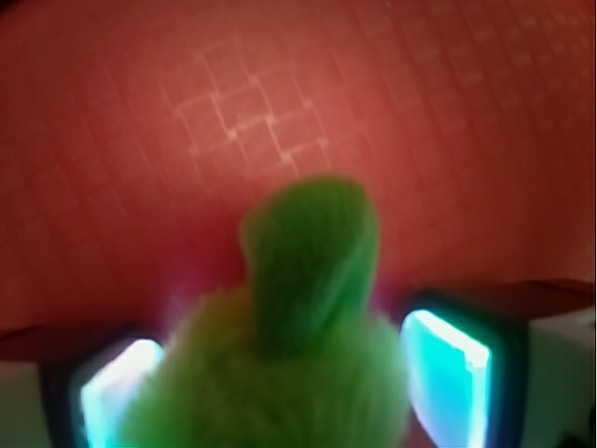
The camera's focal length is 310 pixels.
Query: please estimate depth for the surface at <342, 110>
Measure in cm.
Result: 7.0 cm
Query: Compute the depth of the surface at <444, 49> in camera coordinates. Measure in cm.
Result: 7.0 cm
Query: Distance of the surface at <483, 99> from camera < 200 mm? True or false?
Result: true
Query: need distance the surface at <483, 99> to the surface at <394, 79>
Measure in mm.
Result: 24 mm
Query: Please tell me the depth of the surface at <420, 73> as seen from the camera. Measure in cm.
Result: 7.0 cm
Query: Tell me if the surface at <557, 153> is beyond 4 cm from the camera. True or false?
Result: true
